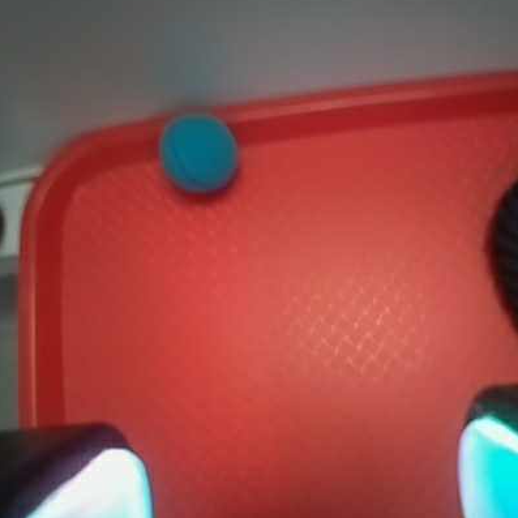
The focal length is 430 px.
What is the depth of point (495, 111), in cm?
24.8
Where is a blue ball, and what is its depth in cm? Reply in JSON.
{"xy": [198, 150], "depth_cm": 22.1}
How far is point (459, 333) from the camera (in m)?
0.228
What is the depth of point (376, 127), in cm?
25.1
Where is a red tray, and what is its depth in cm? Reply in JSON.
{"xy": [289, 335], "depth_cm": 23.1}
